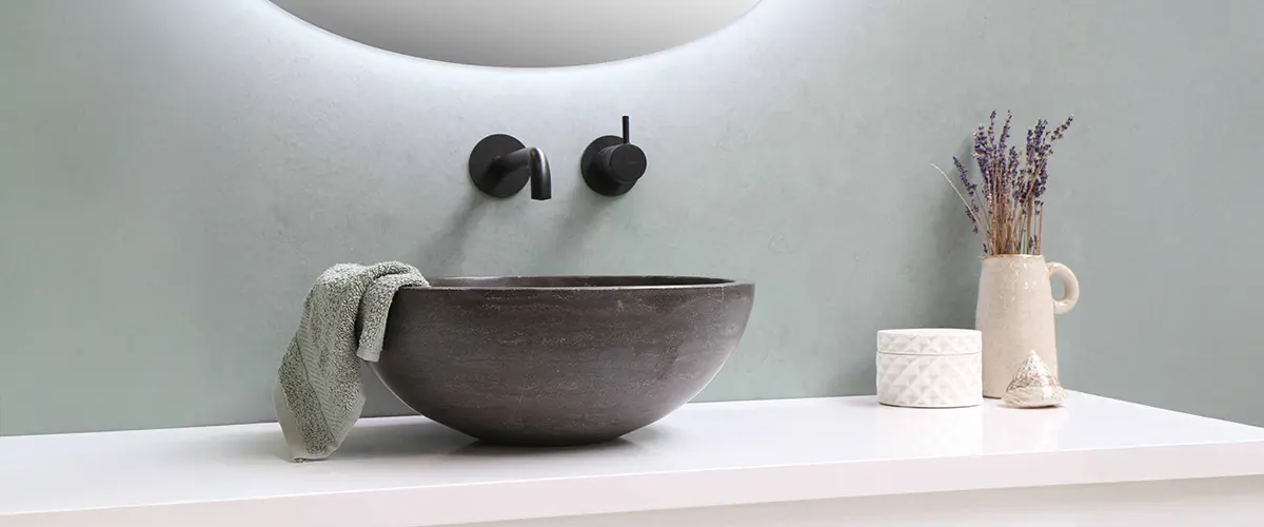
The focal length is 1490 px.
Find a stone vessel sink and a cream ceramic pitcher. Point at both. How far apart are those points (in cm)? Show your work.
Stone vessel sink: at (558, 353), depth: about 145.0 cm
Cream ceramic pitcher: at (1019, 313), depth: about 184.1 cm
Offset in the image plane: about 54.9 cm
Depth offset = 184.1 - 145.0 = 39.1 cm
Straight-line distance = sqrt(offset in the image plane^2 + depth offset^2) = sqrt(54.9^2 + 39.1^2) = 67.4 cm
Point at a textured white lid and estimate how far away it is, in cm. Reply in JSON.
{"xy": [930, 342], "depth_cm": 177.1}
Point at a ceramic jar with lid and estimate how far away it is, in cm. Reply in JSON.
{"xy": [929, 368], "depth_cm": 177.3}
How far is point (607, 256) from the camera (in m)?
1.83
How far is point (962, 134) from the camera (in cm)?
194.5
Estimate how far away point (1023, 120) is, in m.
1.97
